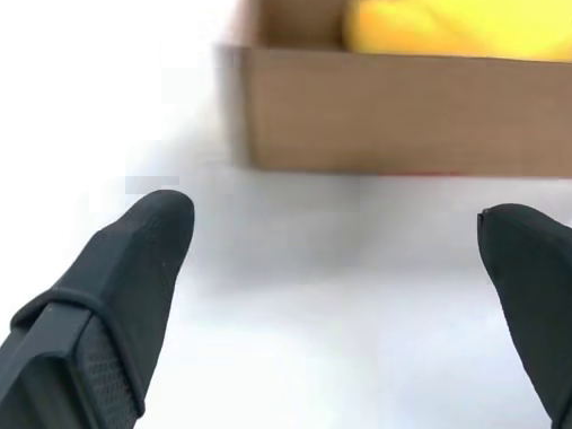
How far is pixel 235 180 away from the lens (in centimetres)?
18.8

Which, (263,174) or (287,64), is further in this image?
(263,174)

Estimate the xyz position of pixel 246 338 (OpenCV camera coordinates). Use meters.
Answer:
(-0.013, 0.042, 0.152)

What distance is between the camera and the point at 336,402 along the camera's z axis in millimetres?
139

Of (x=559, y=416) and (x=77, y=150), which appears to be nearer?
(x=559, y=416)

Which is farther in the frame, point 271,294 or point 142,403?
point 271,294

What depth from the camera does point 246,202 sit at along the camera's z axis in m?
0.182

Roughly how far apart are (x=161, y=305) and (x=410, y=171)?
0.433 feet

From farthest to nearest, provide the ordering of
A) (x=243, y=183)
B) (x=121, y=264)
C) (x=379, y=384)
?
(x=243, y=183)
(x=379, y=384)
(x=121, y=264)

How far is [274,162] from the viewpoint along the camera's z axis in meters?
0.186

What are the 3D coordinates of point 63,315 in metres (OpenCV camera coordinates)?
(-0.030, 0.014, 0.062)

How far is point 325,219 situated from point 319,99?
46 millimetres

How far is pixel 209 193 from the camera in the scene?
0.609ft

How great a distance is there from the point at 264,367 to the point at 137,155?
0.110 m

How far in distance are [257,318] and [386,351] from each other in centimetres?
4.5

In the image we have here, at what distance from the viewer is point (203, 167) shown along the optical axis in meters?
0.193

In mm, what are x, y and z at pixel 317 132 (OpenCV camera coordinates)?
(12, -32, 173)

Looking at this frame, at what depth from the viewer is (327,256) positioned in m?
0.167

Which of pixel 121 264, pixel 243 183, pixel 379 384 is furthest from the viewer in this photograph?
pixel 243 183

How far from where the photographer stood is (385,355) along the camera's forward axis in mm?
146

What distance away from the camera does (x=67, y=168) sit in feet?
0.646

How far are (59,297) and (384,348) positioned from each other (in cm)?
11.0

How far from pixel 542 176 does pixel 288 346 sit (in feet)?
0.430
